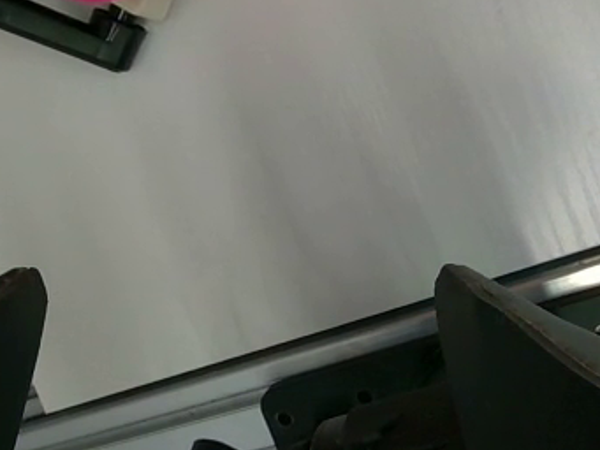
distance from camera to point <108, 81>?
Its depth is about 32.4 cm.
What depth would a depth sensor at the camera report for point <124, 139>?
That's 32.8 cm.
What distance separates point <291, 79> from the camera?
That's 30.2 cm.
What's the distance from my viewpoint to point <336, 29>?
Close to 29.3 cm.
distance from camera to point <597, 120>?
The camera is 27.5 cm from point <597, 120>.
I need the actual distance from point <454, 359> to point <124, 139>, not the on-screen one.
My estimate is 23.1 cm.
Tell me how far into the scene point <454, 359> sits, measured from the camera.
That's 14.0 cm.
